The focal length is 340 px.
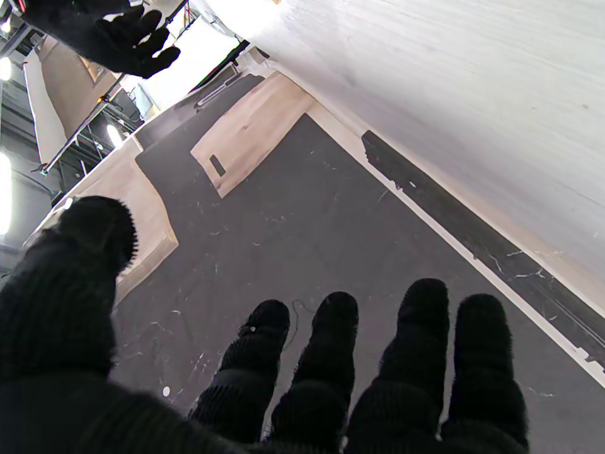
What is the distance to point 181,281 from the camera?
2.403ft

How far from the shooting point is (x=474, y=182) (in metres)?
0.460

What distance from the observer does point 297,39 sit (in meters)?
0.545

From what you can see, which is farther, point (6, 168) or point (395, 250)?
point (6, 168)

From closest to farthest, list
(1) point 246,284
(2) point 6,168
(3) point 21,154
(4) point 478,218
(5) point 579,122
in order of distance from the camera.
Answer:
(5) point 579,122 < (4) point 478,218 < (1) point 246,284 < (2) point 6,168 < (3) point 21,154

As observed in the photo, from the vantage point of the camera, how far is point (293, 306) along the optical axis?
2.006 ft

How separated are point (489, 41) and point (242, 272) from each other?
1.794 ft

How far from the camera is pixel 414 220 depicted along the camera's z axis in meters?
0.584

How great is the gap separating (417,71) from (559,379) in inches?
15.70

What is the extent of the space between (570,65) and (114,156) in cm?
107.6

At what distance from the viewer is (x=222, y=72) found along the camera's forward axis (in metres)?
1.044

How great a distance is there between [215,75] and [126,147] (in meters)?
0.347

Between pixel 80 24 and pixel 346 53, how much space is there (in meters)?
0.321

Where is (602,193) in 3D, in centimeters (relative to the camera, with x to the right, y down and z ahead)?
(23.8, -2.6, 28.6)

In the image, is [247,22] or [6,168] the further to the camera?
[6,168]

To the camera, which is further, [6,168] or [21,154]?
[21,154]

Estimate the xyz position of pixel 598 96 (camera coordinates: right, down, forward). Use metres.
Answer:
(0.179, -0.079, 0.218)

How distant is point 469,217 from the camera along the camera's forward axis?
1.781ft

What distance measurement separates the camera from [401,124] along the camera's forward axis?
1.648 ft

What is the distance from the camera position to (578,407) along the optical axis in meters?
0.412

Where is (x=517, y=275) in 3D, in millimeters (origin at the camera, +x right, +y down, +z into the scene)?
(293, 67, 487)

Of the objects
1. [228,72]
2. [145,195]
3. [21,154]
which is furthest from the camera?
[21,154]

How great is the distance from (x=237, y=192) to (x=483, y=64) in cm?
57.6
